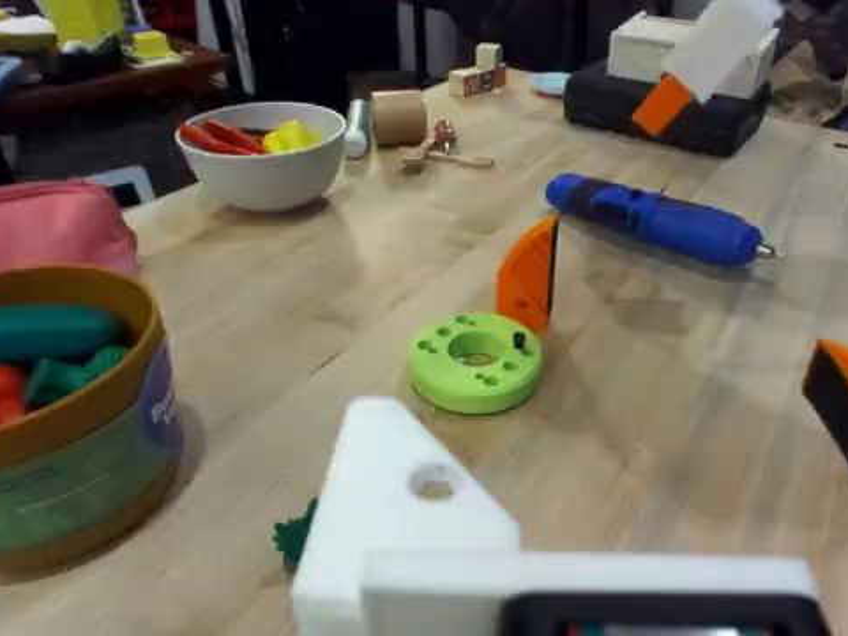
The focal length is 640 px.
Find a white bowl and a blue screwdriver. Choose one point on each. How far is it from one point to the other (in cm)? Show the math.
White bowl: pixel (265, 182), depth ≈ 56.4 cm
Blue screwdriver: pixel (698, 230), depth ≈ 54.3 cm
Difference in the image plane ≈ 37.6 cm
Depth difference = 56.4 − 54.3 = 2.1 cm
Straight-line distance = √(difference in the image plane² + depth difference²) = √(37.6² + 2.1²) = 37.7 cm
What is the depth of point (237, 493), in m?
0.348
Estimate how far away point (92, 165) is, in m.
2.716
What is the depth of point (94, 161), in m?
2.734
